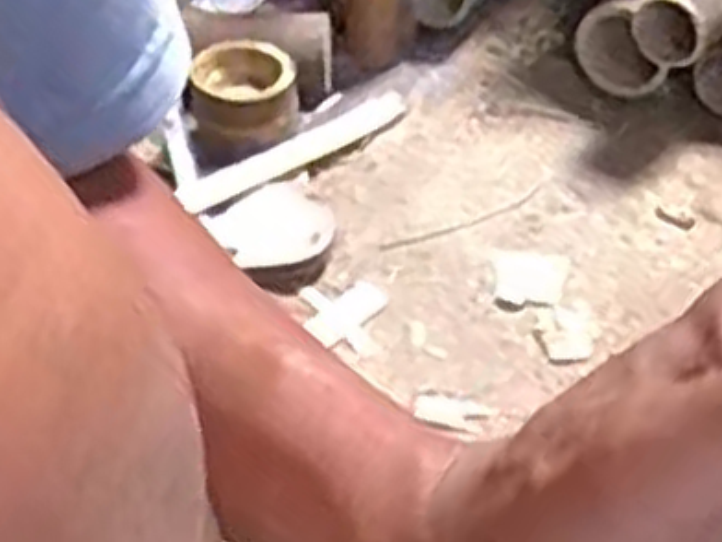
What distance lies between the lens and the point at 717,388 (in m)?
0.206

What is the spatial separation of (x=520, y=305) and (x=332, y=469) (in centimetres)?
57.0

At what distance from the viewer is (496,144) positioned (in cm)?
95.9

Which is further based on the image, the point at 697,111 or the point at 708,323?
the point at 697,111

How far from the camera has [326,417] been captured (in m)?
0.296

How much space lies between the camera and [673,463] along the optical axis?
20.5cm

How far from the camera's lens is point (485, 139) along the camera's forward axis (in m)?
0.964

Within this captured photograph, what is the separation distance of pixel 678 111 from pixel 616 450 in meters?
0.808

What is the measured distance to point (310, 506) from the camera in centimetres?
28.4

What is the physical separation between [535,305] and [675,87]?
0.808 feet

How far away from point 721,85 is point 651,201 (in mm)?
114

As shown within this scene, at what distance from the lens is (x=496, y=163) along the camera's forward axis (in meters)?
0.946

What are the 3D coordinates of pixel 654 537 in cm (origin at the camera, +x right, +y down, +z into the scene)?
(4.8, 4.4, 21.2)

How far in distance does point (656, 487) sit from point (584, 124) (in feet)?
2.594

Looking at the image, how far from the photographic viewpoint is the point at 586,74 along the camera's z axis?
3.306 feet

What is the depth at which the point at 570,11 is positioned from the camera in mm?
1021

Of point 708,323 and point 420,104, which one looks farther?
point 420,104

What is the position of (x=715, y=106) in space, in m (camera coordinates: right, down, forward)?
(0.266, -0.123, 0.972)

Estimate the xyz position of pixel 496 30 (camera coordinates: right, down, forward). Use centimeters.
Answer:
(10.8, -19.2, 103.2)

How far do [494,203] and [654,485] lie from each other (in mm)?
716
